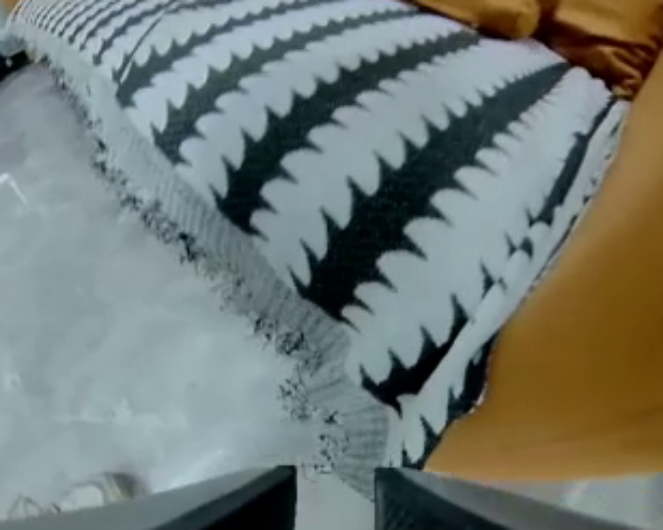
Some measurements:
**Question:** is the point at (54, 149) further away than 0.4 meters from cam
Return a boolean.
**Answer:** true

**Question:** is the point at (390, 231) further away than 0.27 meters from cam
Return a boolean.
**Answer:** false

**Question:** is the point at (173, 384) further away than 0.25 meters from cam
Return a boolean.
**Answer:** true

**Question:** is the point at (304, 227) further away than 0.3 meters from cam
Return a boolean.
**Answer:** false

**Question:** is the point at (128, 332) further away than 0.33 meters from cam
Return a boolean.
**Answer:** true

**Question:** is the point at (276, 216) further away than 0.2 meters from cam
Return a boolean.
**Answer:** false

